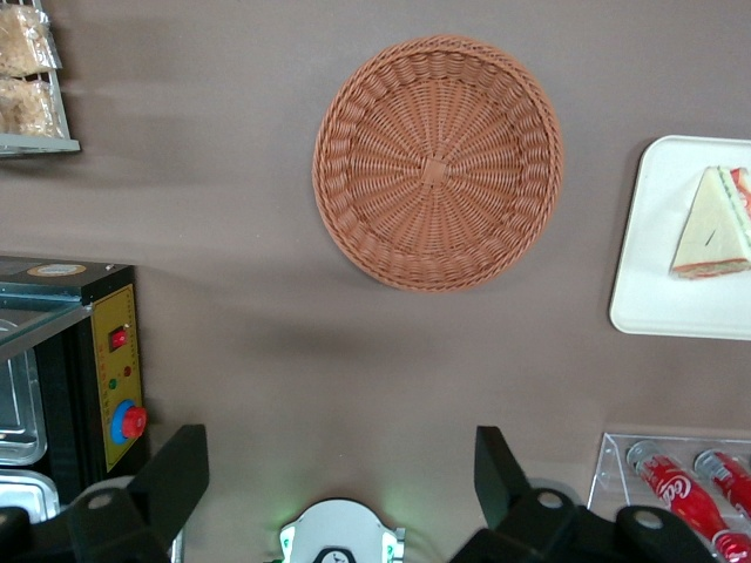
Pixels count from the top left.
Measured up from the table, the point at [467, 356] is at 0 mm.
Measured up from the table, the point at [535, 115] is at 50 mm.
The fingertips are 465 mm off the table.
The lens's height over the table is 608 mm.
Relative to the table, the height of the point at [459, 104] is 17 mm.
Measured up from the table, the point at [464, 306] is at 0 mm.
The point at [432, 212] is 16 mm above the table.
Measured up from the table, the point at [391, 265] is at 39 mm.
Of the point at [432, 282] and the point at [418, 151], the point at [432, 282] is higher.
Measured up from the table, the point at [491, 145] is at 18 mm.
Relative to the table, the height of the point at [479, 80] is 27 mm.
